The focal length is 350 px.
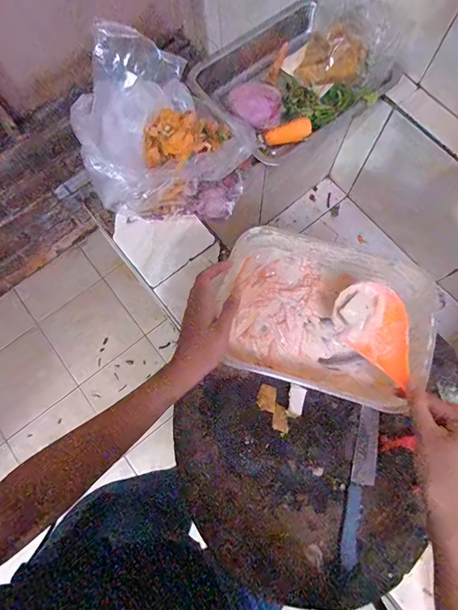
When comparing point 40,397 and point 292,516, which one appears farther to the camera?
point 40,397

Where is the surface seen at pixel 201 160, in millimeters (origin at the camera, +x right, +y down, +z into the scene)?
(-41, -210, 514)

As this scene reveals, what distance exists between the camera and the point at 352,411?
43.6 centimetres

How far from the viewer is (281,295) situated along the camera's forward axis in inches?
17.85

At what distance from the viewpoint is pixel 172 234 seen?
57.3 centimetres

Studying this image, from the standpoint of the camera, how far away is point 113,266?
130.5cm

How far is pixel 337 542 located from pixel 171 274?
1.356ft

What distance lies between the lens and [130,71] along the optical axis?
19.97 inches

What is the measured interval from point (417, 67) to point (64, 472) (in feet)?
2.552

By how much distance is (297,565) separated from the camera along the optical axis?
0.395m

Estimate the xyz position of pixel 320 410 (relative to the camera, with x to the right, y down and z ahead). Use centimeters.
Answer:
(11.4, 13.1, 44.0)

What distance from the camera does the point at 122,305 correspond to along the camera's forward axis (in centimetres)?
133.0

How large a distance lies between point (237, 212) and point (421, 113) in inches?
14.29

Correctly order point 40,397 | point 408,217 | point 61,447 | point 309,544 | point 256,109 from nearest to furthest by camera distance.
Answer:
point 61,447 → point 309,544 → point 256,109 → point 408,217 → point 40,397

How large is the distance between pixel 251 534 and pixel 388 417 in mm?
213

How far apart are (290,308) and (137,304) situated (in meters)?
0.983

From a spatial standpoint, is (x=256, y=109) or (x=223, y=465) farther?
(x=256, y=109)

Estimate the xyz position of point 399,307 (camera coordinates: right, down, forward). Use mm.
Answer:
(181, 2, 376)

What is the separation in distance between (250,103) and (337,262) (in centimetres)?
32.0

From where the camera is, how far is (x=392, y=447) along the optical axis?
16.66 inches

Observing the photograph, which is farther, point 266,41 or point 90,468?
point 266,41

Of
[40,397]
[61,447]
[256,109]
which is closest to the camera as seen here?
[61,447]

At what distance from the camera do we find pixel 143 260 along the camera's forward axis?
0.566m
